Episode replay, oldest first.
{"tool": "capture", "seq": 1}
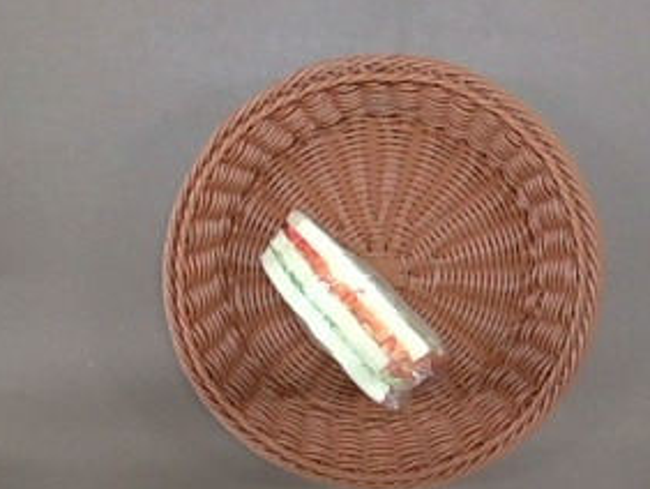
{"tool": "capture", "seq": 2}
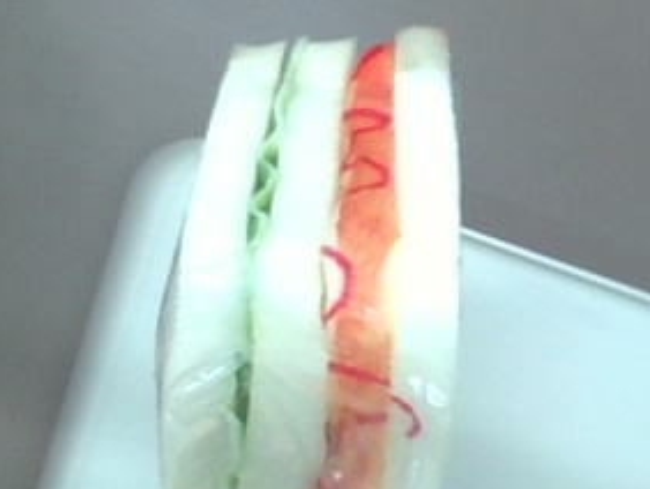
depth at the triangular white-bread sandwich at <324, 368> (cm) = 13.3
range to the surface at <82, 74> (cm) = 42.9
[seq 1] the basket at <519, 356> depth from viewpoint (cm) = 62.9
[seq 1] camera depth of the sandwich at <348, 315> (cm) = 56.0
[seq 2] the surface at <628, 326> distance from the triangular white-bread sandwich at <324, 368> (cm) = 34.8
